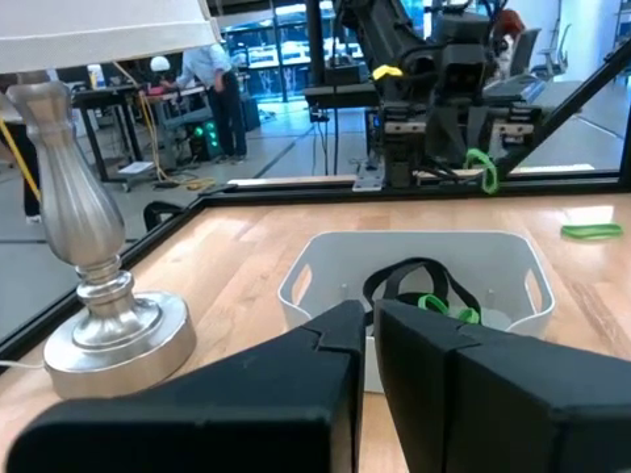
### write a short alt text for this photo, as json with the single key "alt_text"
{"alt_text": "a black gripper over a wooden table with a silver lamp and a pale plastic bin, with a robot arm and a busy workspace behind"}

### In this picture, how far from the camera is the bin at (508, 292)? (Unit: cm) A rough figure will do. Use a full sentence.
The distance between the camera and the bin at (508, 292) comes out to 38 centimeters.

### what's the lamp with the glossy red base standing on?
the lamp's base is silver, and it's on a wooden tabletop

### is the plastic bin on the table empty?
no, there are straps in it

